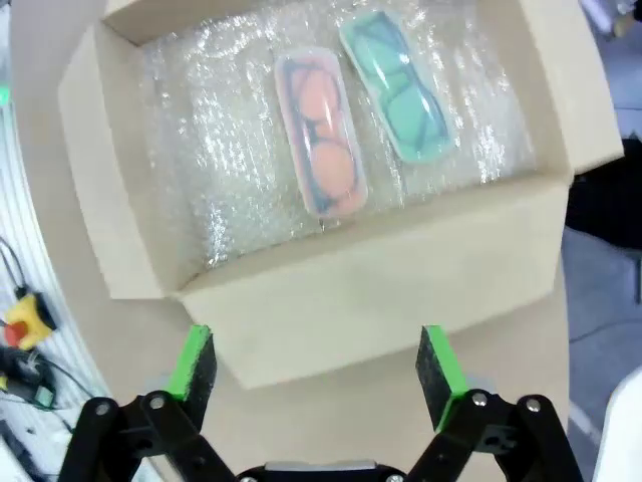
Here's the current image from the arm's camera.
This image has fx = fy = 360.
Query: Which one's further back, the spot at (574, 282) or the spot at (388, 459)? Tell me briefly.
Result: Probably the spot at (574, 282).
Query: Find the distance between the spot at (574, 282) and the spot at (93, 438). Tell me briefly.
Result: Looks like 1.680 m.
Query: Give me the depth of the spot at (93, 438). Answer in a sentence.
Result: I'd say 0.072 m.
Query: Roughly how far is the spot at (388, 459) from the spot at (273, 40) in the actual scene? Tell me briefly.
Result: Around 0.511 m, point to point.
Query: Checking: how far is the spot at (397, 284) from my camera right now? Tell me briefly.
Result: Estimated at 0.292 m.
Query: How far from the camera would you say the spot at (307, 175) is? Answer in a sentence.
Result: The camera is 0.340 m from the spot at (307, 175).
